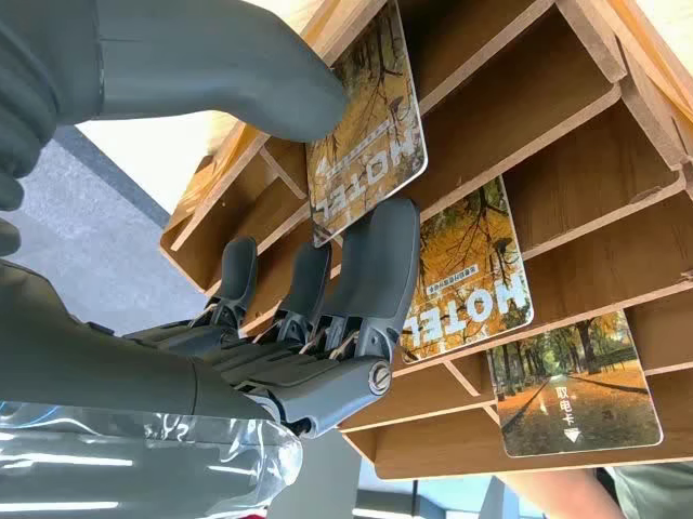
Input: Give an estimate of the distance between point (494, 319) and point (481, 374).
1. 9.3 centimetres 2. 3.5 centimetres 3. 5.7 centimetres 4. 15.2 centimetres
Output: 3.
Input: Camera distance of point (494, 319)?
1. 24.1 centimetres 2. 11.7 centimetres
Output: 2.
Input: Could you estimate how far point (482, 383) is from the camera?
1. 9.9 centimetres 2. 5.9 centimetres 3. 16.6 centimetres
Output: 3.
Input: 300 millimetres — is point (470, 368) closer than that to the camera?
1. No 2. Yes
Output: 2.
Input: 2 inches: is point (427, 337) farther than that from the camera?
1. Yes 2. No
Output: 1.
